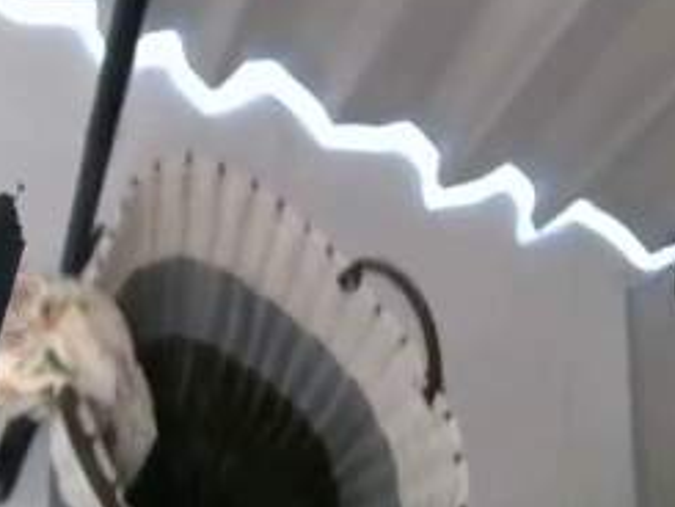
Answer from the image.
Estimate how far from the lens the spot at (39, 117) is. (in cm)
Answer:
134.7 cm
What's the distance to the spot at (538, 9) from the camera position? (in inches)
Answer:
50.6 in
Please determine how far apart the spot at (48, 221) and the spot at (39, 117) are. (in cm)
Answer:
18.5 cm
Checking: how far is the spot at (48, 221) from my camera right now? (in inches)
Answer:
50.1 in
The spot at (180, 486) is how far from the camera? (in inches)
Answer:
44.9 in
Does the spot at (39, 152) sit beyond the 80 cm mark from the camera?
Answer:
Yes
